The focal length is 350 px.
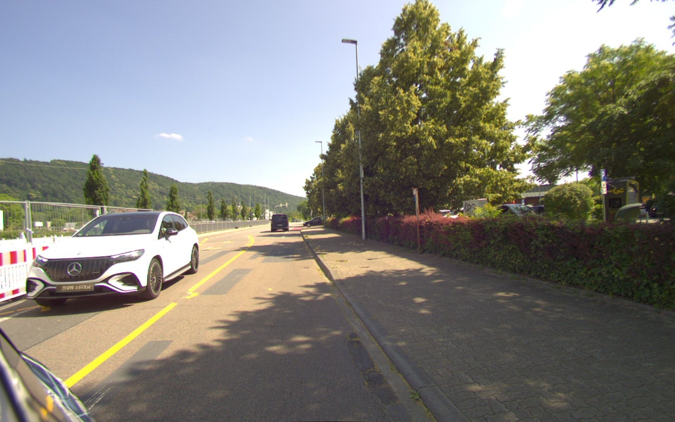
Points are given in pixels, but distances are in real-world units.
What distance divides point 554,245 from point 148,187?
107 feet

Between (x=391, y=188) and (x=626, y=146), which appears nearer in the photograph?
(x=391, y=188)

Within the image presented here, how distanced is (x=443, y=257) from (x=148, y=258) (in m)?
7.09

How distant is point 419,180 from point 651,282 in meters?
10.1

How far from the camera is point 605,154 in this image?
18.3 m

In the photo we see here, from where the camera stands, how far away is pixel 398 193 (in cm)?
1496

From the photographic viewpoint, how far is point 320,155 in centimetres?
3315

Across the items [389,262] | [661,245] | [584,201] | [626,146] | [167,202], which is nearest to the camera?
[661,245]

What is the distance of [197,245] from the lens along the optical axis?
9.76 m

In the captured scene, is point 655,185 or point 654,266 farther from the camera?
point 655,185

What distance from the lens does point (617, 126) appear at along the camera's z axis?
18.5m

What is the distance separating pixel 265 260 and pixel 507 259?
791 cm

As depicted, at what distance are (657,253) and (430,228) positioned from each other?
635cm

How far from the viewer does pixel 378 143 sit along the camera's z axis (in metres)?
15.3

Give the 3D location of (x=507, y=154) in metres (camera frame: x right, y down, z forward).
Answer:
(8.37, -2.56, 16.72)

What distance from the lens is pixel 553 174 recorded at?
73.9 ft

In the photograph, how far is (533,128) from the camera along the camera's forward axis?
77.1 ft

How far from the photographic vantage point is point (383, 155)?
15516 mm

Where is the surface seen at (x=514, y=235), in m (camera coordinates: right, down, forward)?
(3.58, 0.49, 6.91)

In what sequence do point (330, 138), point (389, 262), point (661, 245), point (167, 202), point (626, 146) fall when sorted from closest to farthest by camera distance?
1. point (661, 245)
2. point (389, 262)
3. point (626, 146)
4. point (330, 138)
5. point (167, 202)

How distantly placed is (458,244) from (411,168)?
18.3 feet

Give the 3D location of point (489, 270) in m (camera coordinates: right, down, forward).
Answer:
(3.27, 1.23, 7.31)

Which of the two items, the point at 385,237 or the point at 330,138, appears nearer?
the point at 385,237
